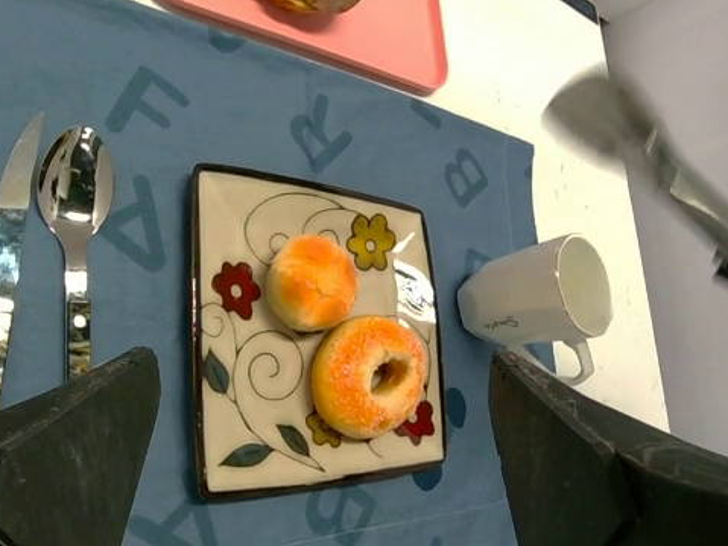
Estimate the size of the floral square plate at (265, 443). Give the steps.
Actual size ~ 21.3 cm
Opposite edges: (311, 183), (321, 486)
Size in pixels = sqrt((321 - 311)**2 + (486 - 183)**2) = 303 px
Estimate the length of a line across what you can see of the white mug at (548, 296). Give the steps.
Actual size ~ 10.9 cm
Opposite edges: (486, 264), (607, 326)
Size in pixels = sqrt((607 - 486)**2 + (326 - 264)**2) = 136 px
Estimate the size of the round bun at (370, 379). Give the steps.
Actual size ~ 8.3 cm
Opposite edges: (370, 317), (370, 437)
Size in pixels = 437 - 317 = 120 px
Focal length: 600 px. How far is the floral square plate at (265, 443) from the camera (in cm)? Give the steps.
Distance = focal length * actual size / size in pixels = 600 * 21.3 / 303 = 42.2 cm
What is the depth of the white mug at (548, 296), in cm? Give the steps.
Distance = focal length * actual size / size in pixels = 600 * 10.9 / 136 = 48.1 cm
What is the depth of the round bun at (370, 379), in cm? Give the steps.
Distance = focal length * actual size / size in pixels = 600 * 8.3 / 120 = 41.5 cm
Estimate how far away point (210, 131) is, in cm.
41.5
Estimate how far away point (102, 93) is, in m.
0.37
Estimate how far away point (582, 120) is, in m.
0.34
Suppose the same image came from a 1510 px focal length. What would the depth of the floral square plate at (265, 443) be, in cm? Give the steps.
Distance = focal length * actual size / size in pixels = 1510 * 21.3 / 303 = 106.1 cm
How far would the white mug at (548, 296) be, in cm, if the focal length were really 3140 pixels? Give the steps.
Distance = focal length * actual size / size in pixels = 3140 * 10.9 / 136 = 251.7 cm
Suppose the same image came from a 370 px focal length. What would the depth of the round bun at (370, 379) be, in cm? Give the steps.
Distance = focal length * actual size / size in pixels = 370 * 8.3 / 120 = 25.6 cm
